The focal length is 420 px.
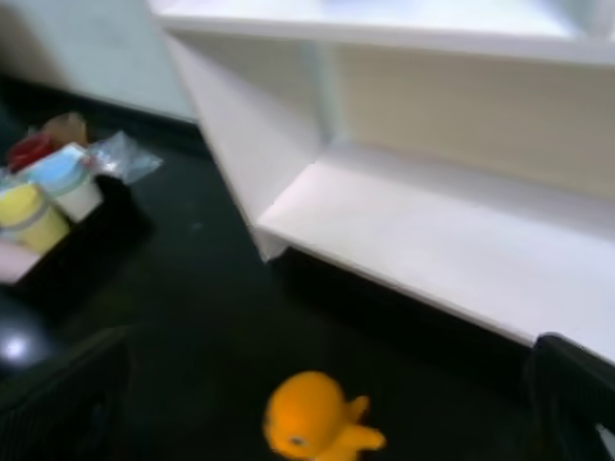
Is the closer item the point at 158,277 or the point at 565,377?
the point at 565,377

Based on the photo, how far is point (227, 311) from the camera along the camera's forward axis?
0.575m

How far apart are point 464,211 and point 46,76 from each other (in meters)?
1.232

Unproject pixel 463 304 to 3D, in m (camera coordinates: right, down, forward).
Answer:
(0.150, 0.071, 0.399)

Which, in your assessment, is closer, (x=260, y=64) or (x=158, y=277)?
(x=260, y=64)

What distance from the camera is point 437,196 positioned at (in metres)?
0.501

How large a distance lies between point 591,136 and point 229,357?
468 millimetres

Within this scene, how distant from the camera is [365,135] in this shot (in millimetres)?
586

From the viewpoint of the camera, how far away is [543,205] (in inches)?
17.89

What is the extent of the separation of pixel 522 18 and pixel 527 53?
0.021m

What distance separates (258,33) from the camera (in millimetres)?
326

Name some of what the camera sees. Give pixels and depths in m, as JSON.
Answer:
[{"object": "small orange toy", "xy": [315, 416], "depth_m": 0.355}, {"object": "black bin", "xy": [62, 247], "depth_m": 0.708}]

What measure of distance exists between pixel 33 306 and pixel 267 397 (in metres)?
0.442

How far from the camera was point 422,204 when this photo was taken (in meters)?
0.499

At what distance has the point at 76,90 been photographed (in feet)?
3.703

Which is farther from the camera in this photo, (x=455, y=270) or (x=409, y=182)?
(x=409, y=182)

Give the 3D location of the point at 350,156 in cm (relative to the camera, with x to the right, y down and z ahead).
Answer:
(6.1, -10.5, 59.1)

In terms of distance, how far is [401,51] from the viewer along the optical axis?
46.2 centimetres
